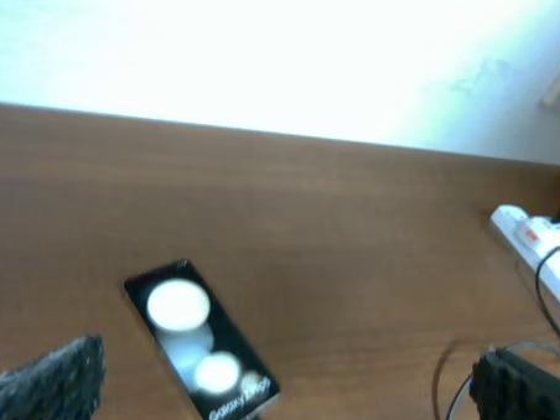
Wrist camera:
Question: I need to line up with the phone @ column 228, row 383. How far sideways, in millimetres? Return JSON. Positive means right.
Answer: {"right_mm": -57}

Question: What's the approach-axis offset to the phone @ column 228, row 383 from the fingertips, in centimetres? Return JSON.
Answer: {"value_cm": 17.2}

